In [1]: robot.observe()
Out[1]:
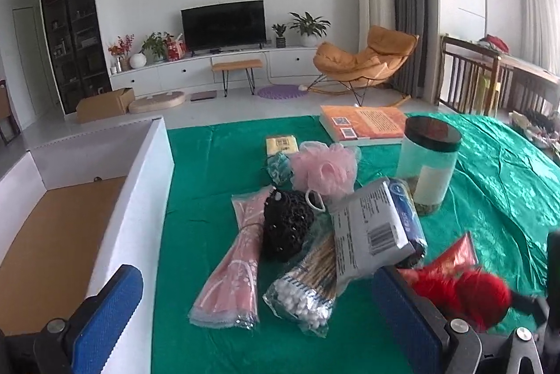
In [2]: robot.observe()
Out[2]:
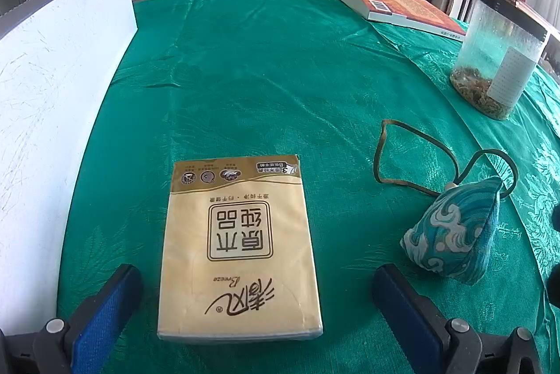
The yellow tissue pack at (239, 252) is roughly 5.2 centimetres across.
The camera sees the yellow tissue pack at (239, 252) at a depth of 9.1 centimetres.
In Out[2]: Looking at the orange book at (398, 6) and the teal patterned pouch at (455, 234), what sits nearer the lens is the teal patterned pouch.
